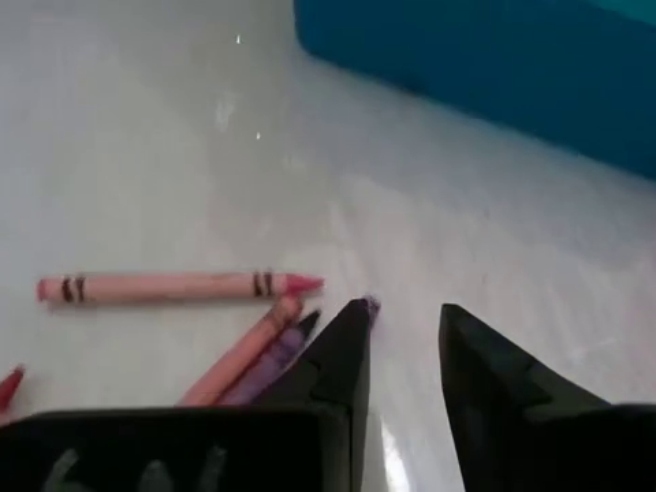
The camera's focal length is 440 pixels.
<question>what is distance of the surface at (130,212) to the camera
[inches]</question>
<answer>6.9 inches</answer>
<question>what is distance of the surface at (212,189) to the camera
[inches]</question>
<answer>7.4 inches</answer>
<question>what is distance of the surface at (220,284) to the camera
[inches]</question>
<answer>6.2 inches</answer>
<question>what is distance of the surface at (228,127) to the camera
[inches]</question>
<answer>8.2 inches</answer>
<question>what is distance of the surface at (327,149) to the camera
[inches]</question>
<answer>8.2 inches</answer>
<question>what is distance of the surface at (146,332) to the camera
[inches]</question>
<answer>5.9 inches</answer>
